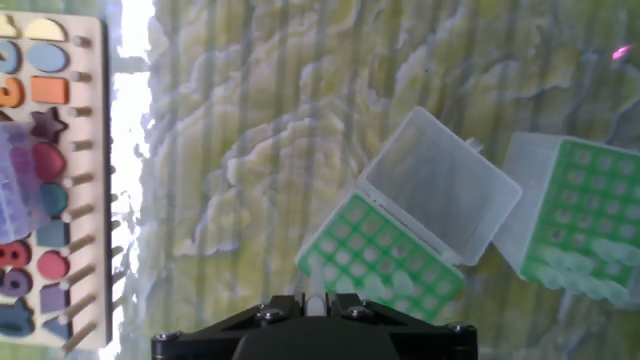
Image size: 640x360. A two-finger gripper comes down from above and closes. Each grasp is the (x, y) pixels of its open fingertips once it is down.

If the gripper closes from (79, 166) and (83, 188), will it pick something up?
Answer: Yes

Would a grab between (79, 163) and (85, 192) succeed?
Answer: Yes

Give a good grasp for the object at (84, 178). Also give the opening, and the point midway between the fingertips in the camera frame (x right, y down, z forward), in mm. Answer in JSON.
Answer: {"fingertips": [[77, 163], [83, 191]], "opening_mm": 32, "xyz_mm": [-272, 2, 510]}

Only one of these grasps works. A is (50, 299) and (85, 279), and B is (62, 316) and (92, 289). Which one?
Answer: B

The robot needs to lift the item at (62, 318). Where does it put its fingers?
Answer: [[70, 294], [89, 315]]

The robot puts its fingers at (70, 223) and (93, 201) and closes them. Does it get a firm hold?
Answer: Yes

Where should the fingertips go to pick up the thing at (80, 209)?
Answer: [[78, 197], [82, 224]]

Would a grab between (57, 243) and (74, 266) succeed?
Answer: No

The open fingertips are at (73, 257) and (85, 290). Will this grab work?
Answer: Yes

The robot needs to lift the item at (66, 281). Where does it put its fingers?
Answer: [[73, 261], [87, 285]]

